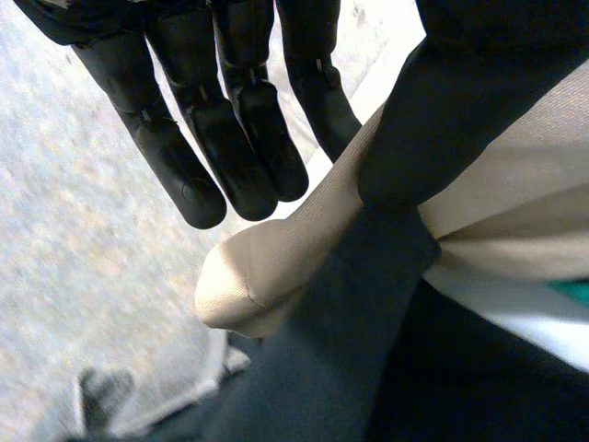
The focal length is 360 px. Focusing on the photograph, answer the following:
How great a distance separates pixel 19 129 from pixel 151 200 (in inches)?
5.69

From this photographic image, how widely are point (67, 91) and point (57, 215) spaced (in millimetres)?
133

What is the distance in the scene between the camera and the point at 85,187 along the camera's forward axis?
391 millimetres

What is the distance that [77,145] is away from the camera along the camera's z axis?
1.270 ft

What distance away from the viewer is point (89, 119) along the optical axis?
39.3cm

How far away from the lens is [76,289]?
38.5cm

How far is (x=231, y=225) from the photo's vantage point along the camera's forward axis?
0.477 meters

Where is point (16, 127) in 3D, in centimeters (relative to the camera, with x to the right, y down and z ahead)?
(-28.5, -9.9, 36.6)

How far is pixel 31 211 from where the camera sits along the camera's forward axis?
14.67 inches

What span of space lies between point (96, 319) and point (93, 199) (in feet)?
0.434

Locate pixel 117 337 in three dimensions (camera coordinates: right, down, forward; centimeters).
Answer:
(-19.9, 12.7, 40.0)

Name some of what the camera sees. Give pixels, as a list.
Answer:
- tan garment [268,267]

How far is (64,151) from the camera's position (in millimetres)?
383

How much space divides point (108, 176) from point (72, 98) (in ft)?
0.290

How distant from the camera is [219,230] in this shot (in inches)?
18.52
